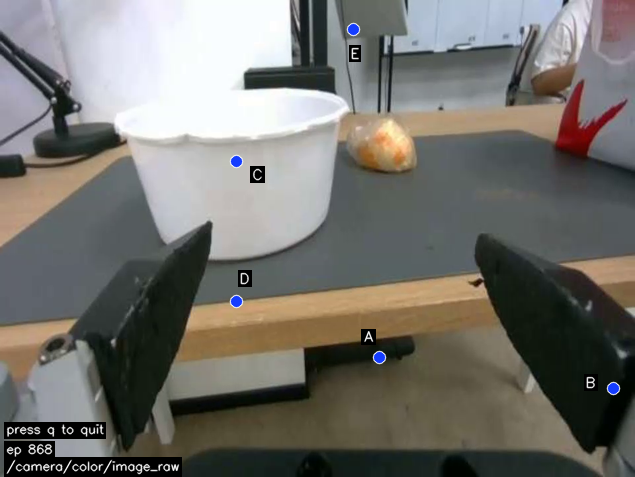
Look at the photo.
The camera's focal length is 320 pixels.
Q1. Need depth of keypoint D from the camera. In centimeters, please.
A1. ~27.3 centimeters

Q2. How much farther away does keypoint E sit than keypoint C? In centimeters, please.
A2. ~170.0 centimeters

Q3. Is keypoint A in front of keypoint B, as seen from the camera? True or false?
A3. false

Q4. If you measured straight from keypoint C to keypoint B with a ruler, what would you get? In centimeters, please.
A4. ~24.7 centimeters

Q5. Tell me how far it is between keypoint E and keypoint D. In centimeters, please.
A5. ~198.9 centimeters

